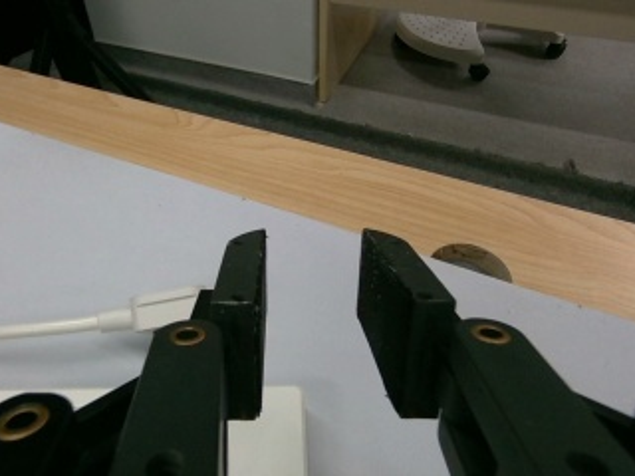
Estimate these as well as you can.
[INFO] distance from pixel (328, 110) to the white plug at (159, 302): 137 cm
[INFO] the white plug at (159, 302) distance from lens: 19 cm
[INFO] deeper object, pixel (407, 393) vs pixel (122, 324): pixel (122, 324)
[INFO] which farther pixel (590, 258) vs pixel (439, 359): pixel (590, 258)
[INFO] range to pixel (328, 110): 148 cm
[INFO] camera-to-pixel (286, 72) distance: 147 cm
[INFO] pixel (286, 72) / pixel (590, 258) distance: 135 cm
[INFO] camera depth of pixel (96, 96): 41 cm
